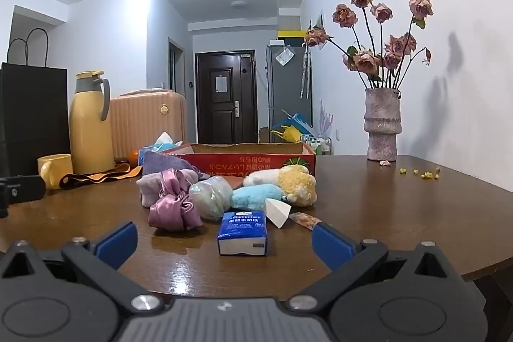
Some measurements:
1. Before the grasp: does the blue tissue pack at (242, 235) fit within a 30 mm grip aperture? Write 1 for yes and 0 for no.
0
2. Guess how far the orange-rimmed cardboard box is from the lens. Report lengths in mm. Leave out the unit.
516
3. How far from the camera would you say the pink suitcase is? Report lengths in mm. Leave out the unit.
850
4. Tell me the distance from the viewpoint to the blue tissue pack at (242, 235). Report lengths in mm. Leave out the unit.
275
